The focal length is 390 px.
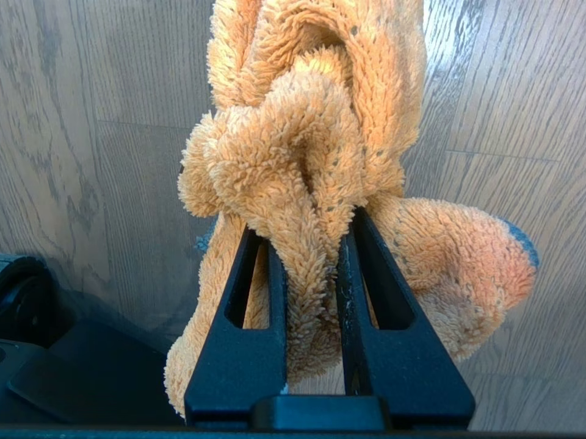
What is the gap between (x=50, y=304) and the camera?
507mm

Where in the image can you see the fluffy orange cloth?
(311, 122)

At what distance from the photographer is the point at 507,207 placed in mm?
470

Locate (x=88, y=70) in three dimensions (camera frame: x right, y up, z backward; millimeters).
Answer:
(-217, 158, -397)

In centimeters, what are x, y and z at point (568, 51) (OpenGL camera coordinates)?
(27.5, 16.8, -39.9)

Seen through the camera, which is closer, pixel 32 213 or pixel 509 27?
pixel 509 27

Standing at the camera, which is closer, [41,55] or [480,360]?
[41,55]

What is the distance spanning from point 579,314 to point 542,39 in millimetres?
365

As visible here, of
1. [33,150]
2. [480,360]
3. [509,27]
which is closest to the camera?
[509,27]

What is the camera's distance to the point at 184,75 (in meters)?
0.401

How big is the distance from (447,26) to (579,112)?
0.175 meters

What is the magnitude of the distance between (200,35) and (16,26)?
189mm

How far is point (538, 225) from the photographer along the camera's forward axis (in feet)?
1.576

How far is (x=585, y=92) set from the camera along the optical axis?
1.365 feet

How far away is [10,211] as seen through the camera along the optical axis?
46.3cm

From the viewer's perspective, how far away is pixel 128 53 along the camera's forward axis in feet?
1.283

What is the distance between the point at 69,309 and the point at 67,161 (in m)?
0.218

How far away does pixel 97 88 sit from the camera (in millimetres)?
405
